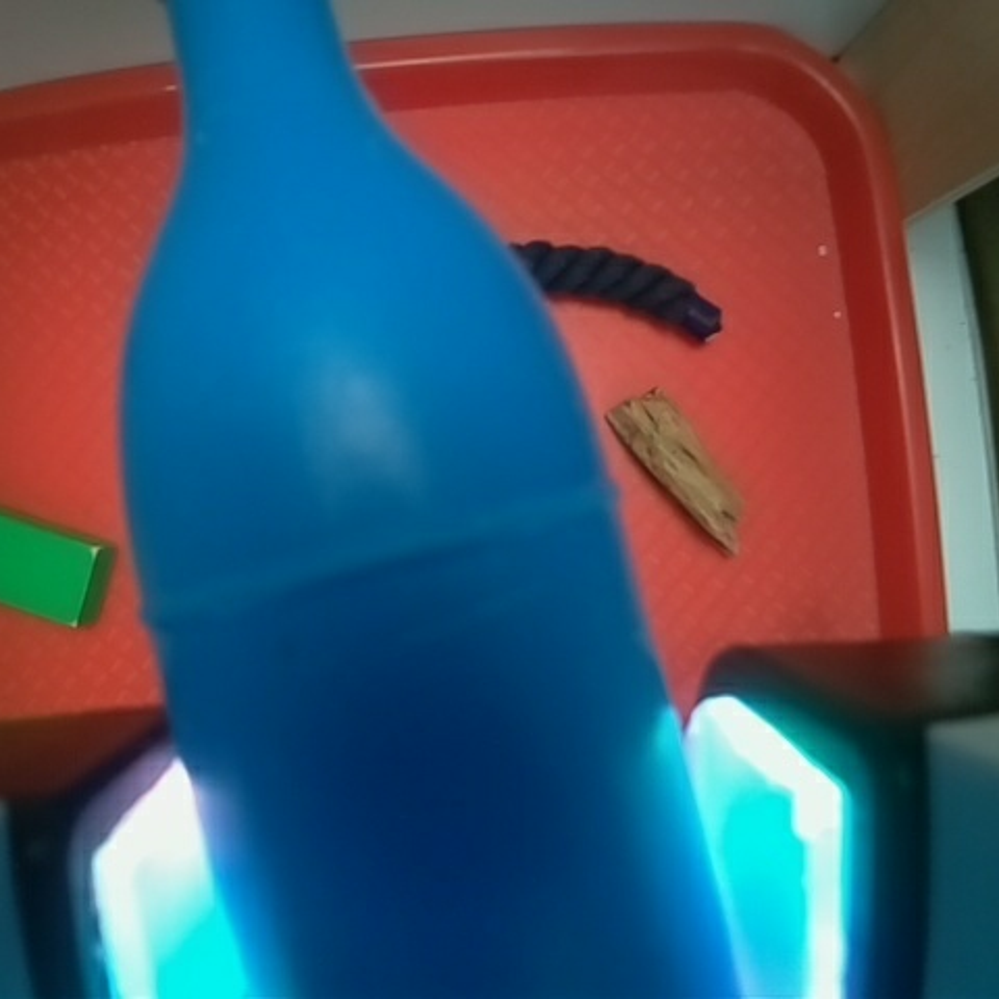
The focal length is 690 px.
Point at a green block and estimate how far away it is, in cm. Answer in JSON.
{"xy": [11, 560], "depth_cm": 23.2}
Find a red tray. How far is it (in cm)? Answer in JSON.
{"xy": [704, 150], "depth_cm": 25.4}
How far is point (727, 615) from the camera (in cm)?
25.4
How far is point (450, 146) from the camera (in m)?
0.249
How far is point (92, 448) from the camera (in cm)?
24.2
